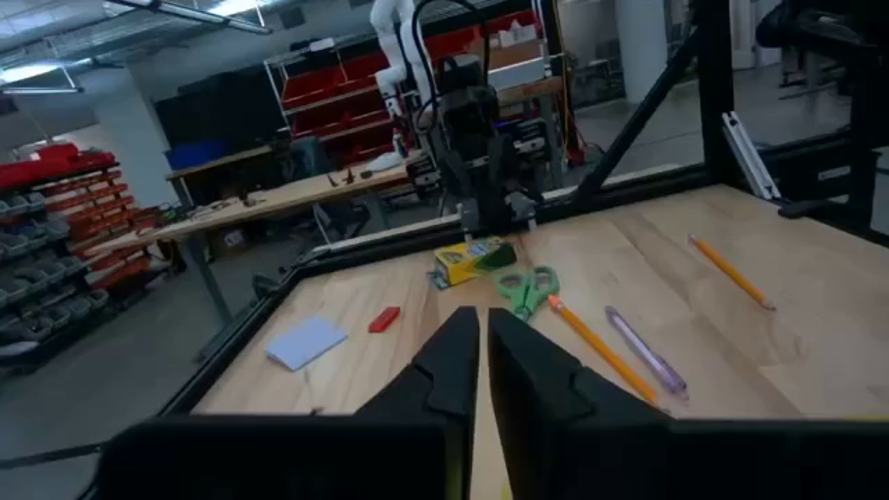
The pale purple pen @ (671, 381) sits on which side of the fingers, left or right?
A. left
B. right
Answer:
B
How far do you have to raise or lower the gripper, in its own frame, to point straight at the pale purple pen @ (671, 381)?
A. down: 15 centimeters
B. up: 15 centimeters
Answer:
A
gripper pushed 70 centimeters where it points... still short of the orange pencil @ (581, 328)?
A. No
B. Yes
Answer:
A
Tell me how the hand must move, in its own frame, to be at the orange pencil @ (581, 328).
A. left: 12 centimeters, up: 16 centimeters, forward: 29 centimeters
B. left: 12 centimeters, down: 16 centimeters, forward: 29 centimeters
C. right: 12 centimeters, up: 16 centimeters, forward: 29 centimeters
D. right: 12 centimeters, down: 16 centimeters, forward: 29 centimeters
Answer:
D
